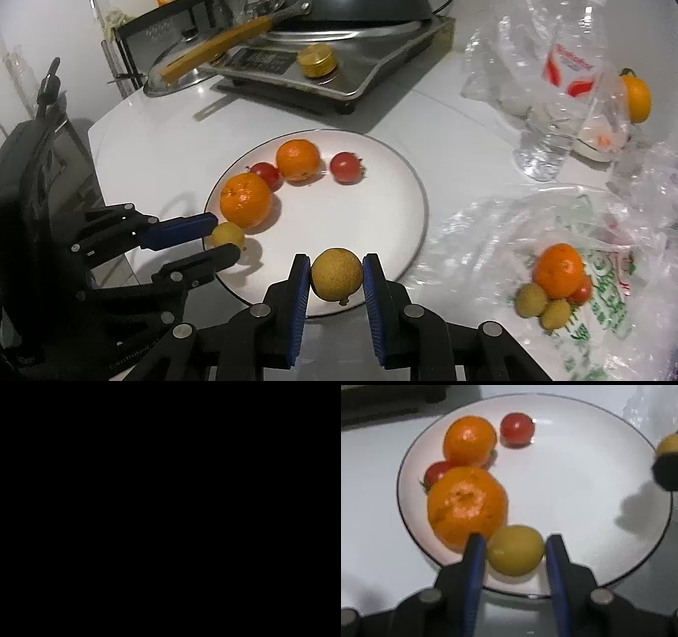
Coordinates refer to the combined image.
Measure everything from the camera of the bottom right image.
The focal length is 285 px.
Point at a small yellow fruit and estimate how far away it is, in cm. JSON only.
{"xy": [516, 557], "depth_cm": 11.6}
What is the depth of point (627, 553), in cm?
14.3
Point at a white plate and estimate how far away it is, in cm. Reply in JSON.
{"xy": [585, 475], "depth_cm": 20.6}
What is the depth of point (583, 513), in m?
0.180
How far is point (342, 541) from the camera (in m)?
0.167
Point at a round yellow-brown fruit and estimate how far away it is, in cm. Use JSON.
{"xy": [675, 444], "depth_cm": 12.2}
